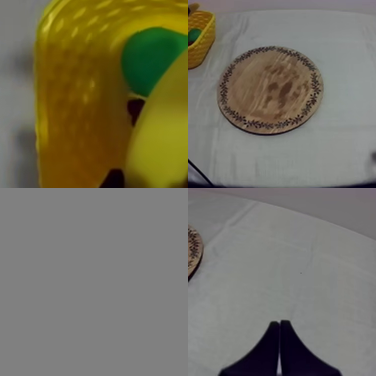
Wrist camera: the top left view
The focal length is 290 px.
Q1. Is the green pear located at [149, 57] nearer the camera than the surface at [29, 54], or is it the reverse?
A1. green pear located at [149, 57]

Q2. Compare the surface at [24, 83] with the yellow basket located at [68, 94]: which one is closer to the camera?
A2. yellow basket located at [68, 94]

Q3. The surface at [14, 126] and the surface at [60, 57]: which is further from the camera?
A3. surface at [14, 126]

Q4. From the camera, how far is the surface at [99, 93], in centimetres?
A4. 28.7

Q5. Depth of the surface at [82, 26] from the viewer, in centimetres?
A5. 25.5

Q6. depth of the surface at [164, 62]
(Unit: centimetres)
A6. 24.1

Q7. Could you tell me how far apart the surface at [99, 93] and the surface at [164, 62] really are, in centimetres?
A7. 7.6

